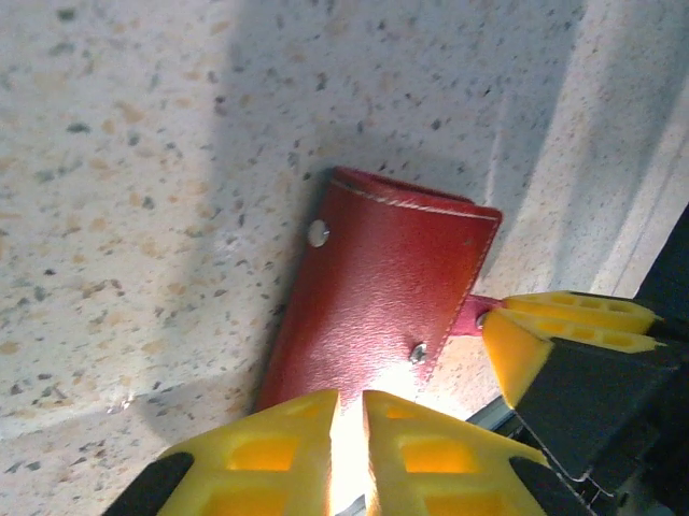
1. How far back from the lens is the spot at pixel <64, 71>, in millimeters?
62 mm.
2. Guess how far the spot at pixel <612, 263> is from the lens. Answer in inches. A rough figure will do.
15 in.
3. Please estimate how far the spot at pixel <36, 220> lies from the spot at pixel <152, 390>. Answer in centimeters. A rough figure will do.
5 cm.
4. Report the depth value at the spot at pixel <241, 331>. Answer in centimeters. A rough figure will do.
11 cm.
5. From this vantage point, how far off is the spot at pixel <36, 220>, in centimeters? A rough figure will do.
7 cm.
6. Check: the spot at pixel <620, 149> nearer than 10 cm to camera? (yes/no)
No.
